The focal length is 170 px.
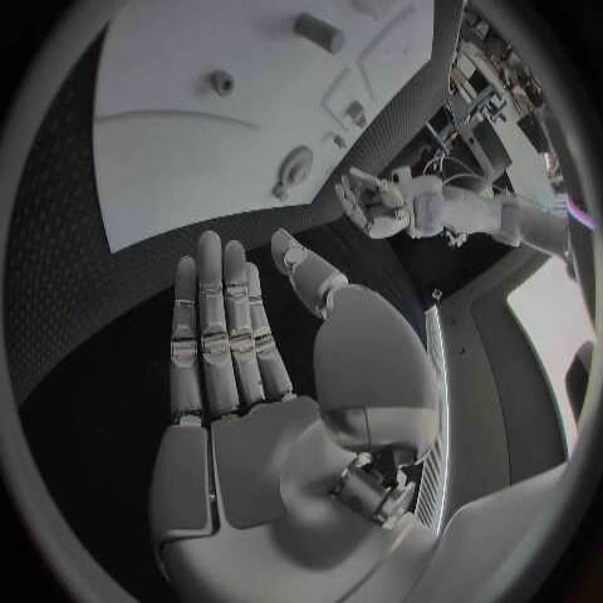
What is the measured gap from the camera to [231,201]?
19.9 cm

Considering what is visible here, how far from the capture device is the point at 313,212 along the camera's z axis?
18.72 inches

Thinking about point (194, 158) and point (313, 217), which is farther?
point (313, 217)

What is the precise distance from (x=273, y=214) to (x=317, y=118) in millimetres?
175

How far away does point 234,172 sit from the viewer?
0.162m

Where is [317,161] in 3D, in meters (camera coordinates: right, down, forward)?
(0.036, -0.196, 0.257)

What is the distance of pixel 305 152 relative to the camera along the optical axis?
8.06 inches

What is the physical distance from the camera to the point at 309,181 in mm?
301

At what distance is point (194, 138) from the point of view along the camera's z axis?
3.79 inches

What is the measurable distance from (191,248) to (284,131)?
0.177 m

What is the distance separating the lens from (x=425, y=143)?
82.1 centimetres

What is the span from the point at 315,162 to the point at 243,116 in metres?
0.179

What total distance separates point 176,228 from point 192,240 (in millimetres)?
46

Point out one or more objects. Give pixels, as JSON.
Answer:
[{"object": "board", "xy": [163, 140]}]

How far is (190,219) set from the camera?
165 millimetres

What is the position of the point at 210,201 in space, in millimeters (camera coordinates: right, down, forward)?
(-102, -93, 170)

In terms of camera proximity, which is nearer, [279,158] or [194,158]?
[194,158]

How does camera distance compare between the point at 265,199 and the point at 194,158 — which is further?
the point at 265,199
